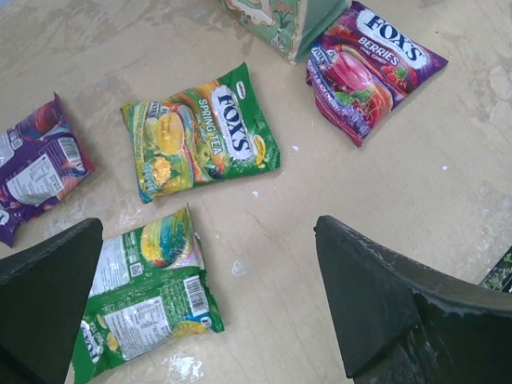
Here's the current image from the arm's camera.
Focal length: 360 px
My fingers vs the green packet at 151,297: how far apart, left to right? A rough figure will do. Use a full sentence.
Centering the tool tip on the green packet at 151,297 calls for a sideways translation of 7 cm to the left.
Do you know how far the fingertips are from the purple packet at 25,169? A rough figure will do. Use a full sentence.
The gap between the jaw tips and the purple packet at 25,169 is about 35 cm.
How far must I push the gripper forward so the fingertips line up with the green packet at 151,297? A rough figure will do. Use a full sentence.
Along the tool axis, the green packet at 151,297 sits beyond the tool tip by 6 cm.
